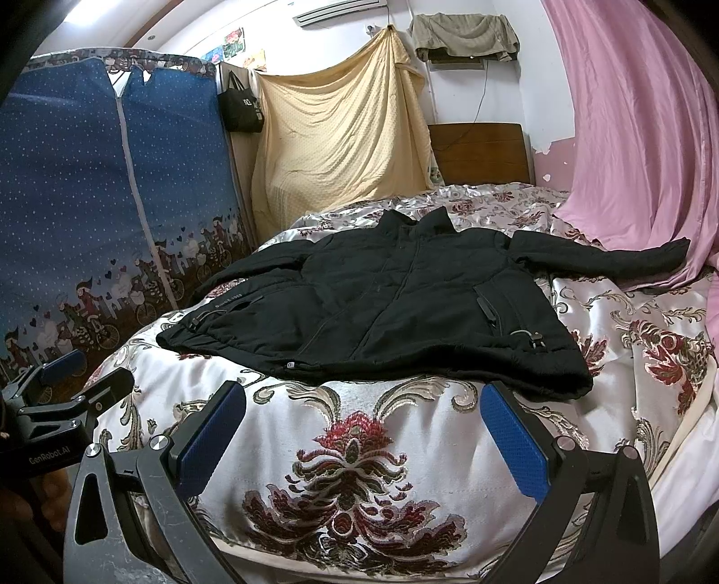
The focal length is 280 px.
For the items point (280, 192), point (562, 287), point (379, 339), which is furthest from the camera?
point (280, 192)

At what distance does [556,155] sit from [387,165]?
1083mm

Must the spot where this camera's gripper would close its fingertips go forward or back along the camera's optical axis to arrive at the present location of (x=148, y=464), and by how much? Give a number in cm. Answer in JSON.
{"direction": "back", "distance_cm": 8.0}

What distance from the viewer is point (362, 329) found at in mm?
292

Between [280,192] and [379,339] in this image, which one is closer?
[379,339]

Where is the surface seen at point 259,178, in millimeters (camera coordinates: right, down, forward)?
(-638, -784, 1526)

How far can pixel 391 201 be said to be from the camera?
4.641 feet

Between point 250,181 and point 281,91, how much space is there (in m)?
0.77

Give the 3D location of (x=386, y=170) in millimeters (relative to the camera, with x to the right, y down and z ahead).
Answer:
(150, -779, 1482)

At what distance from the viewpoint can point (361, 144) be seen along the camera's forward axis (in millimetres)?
1495

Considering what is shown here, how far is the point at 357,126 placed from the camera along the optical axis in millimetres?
1496

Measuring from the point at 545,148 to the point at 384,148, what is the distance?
1.08 metres

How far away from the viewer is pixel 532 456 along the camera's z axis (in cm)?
6.1

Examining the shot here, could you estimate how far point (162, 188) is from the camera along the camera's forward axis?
87.4cm

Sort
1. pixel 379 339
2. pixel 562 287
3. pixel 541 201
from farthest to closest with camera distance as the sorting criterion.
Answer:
pixel 541 201
pixel 562 287
pixel 379 339

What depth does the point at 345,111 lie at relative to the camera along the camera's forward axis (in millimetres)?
1517

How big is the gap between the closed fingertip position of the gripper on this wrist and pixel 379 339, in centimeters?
12.9

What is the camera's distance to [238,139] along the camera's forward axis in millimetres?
1421

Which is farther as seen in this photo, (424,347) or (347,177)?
(347,177)

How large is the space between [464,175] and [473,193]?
36.5cm

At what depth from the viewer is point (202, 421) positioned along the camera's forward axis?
0.07 m

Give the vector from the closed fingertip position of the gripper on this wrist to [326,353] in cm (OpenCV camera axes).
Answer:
(-3.3, 1.0, 12.2)

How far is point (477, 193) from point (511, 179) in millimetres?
504

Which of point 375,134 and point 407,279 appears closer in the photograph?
point 407,279

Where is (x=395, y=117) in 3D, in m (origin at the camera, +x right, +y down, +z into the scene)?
(0.223, -1.204, 1.481)

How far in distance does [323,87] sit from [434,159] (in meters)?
0.97

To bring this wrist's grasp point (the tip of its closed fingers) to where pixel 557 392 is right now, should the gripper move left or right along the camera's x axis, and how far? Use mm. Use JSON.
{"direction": "right", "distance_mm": 157}
